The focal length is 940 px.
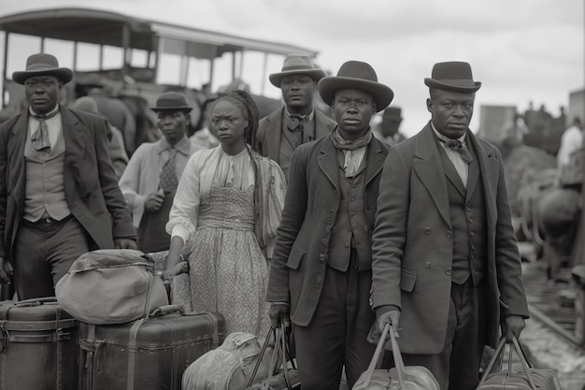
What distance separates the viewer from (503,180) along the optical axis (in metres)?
5.02

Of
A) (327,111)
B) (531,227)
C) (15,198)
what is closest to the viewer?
(15,198)

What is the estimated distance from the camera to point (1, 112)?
1126 cm

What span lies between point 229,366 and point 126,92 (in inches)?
512

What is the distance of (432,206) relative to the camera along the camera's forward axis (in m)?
4.70

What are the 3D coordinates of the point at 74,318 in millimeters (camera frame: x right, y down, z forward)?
(-1258, 711, 5426)

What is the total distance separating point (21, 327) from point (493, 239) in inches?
104

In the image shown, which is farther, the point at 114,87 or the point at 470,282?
the point at 114,87

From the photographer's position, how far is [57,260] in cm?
630

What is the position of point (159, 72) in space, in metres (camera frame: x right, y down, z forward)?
(-2.58, -2.38, 18.27)

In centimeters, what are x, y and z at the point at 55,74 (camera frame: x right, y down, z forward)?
(-162, -82, 642)

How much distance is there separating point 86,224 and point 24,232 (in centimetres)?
41

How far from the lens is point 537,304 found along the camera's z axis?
17.0m

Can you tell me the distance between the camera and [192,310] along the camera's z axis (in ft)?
19.3

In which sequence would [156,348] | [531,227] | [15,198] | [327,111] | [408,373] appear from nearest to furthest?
[408,373], [156,348], [15,198], [327,111], [531,227]

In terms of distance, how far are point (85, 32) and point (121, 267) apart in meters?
13.7

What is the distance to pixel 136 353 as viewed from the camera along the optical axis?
505cm

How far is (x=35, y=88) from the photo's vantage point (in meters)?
6.38

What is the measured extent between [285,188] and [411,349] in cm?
174

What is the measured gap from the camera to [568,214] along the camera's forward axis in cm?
1789

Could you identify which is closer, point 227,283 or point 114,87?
point 227,283

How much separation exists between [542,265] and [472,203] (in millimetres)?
20303

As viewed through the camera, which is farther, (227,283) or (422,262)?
(227,283)
